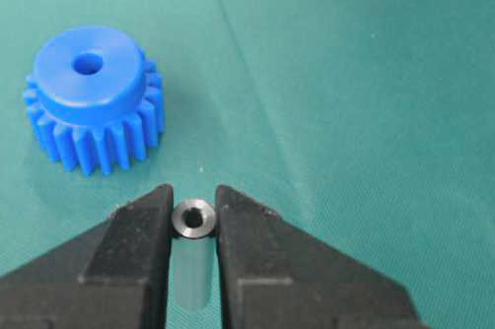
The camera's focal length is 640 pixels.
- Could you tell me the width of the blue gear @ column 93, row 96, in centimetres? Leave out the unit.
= 6.3
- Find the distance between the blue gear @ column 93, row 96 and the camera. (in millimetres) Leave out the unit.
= 277
